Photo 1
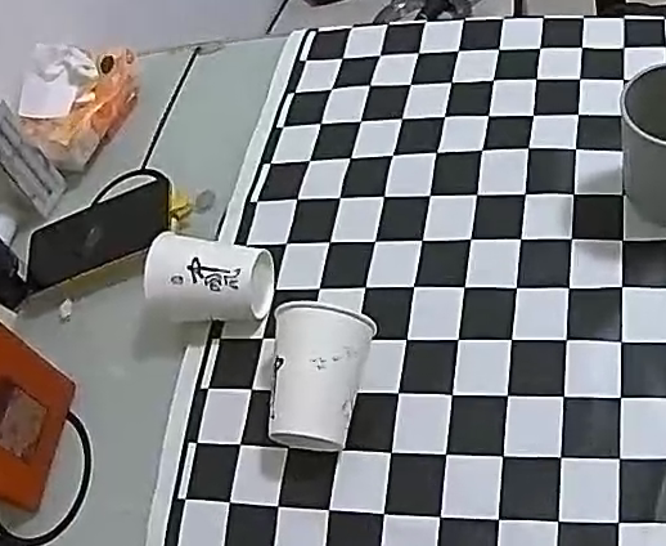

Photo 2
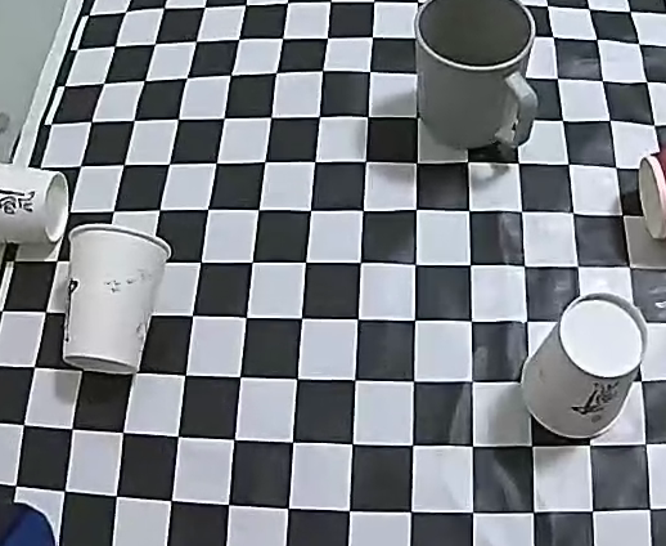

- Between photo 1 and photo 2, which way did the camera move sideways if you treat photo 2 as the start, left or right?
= left
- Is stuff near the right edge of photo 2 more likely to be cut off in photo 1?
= yes
